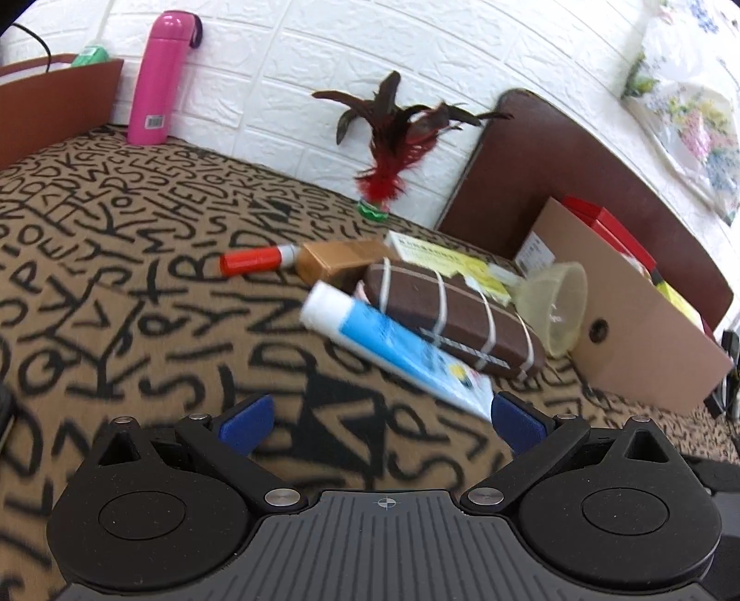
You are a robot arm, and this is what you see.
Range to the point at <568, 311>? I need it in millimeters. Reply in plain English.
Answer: The distance between the lens and the point at <568, 311> is 311 mm.
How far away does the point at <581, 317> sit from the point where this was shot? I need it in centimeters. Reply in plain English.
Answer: The distance between the lens and the point at <581, 317> is 31.5 cm.
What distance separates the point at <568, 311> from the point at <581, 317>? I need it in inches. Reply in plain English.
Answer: The direct distance between the point at <568, 311> and the point at <581, 317> works out to 0.8 in.
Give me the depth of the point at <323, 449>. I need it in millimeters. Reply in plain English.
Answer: From the viewpoint of this photo, the point at <323, 449> is 144 mm away.
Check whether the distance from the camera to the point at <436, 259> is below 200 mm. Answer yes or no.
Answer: no
